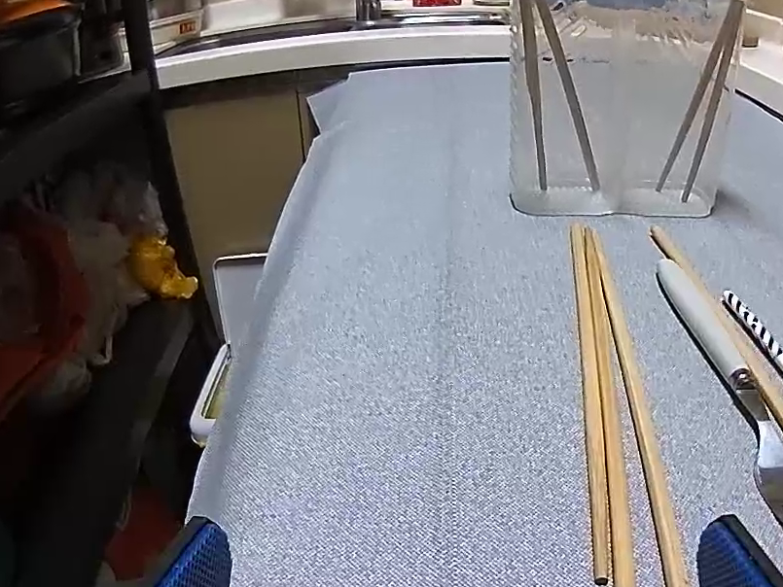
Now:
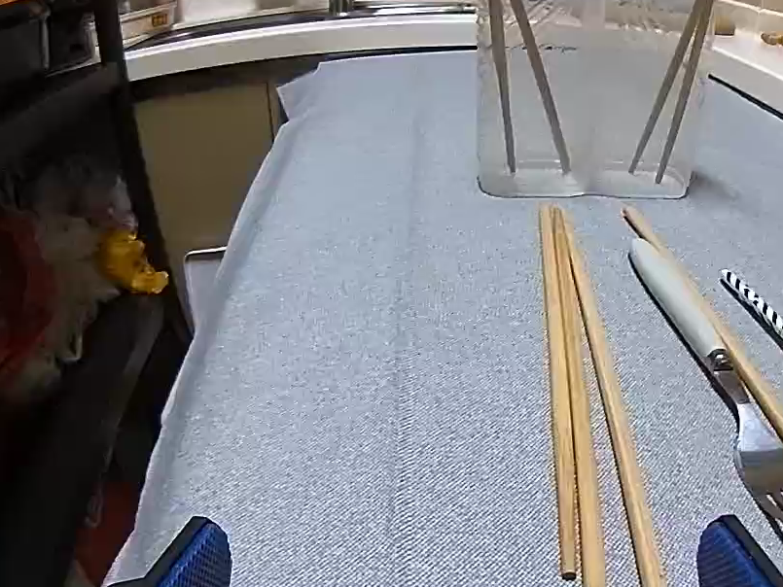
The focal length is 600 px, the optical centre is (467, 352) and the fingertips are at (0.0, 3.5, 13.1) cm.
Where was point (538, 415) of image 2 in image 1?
[572, 430]
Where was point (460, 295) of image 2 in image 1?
[497, 314]
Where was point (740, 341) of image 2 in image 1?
[761, 362]
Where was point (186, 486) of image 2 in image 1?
[240, 495]
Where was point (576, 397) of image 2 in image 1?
[608, 414]
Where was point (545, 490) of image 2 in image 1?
[579, 501]
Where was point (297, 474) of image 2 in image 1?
[347, 485]
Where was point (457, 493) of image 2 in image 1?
[498, 503]
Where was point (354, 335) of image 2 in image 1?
[397, 352]
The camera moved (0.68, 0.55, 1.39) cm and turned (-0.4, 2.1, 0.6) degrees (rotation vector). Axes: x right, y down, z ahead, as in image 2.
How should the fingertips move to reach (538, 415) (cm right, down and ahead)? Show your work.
Same point in image 1: (572, 430)
Lens distortion: too large to triangulate
Depth by eye ≈ 21.1 cm
Right of the camera = (x − centre x) × depth / focal length = (538 − 467) × 21.1 / 600 = 2.5 cm
Down from the camera = (y − centre y) × depth / focal length = (415 − 352) × 21.1 / 600 = 2.2 cm
From the fingertips = (right, down, depth) − fingertips = (2.5, 2.2, 21.1) − (0.0, 3.5, 13.1) = (2.5, -1.3, 8.0) cm
If I closed now, would that point be between the fingertips? no
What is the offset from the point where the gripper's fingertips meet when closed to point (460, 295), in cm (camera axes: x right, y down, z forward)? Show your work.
Same point in image 1: (497, 314)
Lens distortion: small
Corrected for the turn = (497, 314) rotated by (0.4, -2.1, -0.6) degrees = (475, 310)
Parallax in x = 475 − 460 = 15 px
Pixels from centre = 475 − 467 = 8 px
Depth = (focal length × move right − pixels from centre × move ahead) / parallax = (600 × 0.68 − 8 × 1.39) / 15 = (408 − 11.12) / 15 = 396.88 / 15 = 26.5 cm
Right of the camera = (x − centre x) × depth / focal length = (460 − 467) × 26.5 / 600 = -0.3 cm
Down from the camera = (y − centre y) × depth / focal length = (295 − 352) × 26.5 / 600 = -2.5 cm
From the fingertips = (right, down, depth) − fingertips = (-0.3, -2.5, 26.5) − (0.0, 3.5, 13.1) = (-0.3, -6.0, 13.4) cm
If I closed now, would that point be between the fingertips? no
